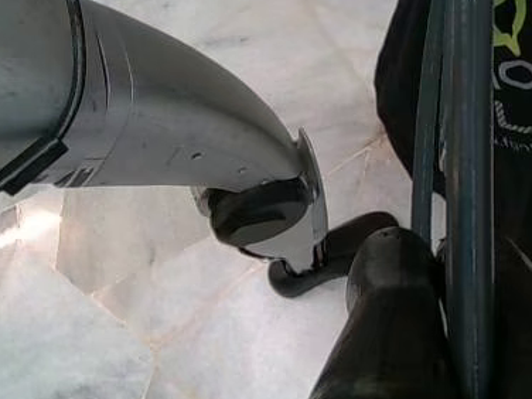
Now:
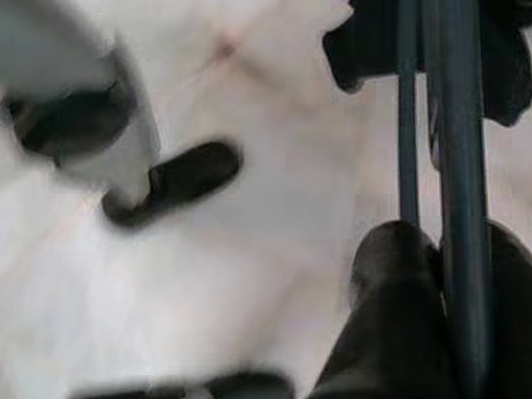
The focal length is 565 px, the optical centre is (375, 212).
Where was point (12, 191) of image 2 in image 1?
[195, 251]
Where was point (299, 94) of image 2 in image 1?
hidden
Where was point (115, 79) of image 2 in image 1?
[298, 167]
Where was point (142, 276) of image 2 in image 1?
[299, 340]
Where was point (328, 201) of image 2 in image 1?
hidden
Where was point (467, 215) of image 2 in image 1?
on the gripper
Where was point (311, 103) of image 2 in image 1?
hidden
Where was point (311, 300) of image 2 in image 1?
hidden
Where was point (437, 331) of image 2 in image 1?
on the gripper
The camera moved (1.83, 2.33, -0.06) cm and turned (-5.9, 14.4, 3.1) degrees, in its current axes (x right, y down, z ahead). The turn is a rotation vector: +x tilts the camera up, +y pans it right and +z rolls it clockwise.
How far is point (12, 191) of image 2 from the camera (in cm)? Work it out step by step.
Same point in image 1: (195, 251)
Lens distortion: small
With the camera's turn undone = (195, 251) rotated by (5.9, -14.4, -3.1) degrees = (23, 209)
Parallax in y = 209 - 191 = 18 px
Pixels from centre = 209 - 212 = -3 px
Depth = (focal length × move down - pixels from centre × move ahead) / parallax = (565 × 2.33 - (-3) × (-0.06)) / 18 = (1316.45 - 0.18) / 18 = 1316.27 / 18 = 73.1 cm
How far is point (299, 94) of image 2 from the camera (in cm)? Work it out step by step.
Same point in image 1: hidden, so can't triangulate
Depth by eye ≈ 75.7 cm
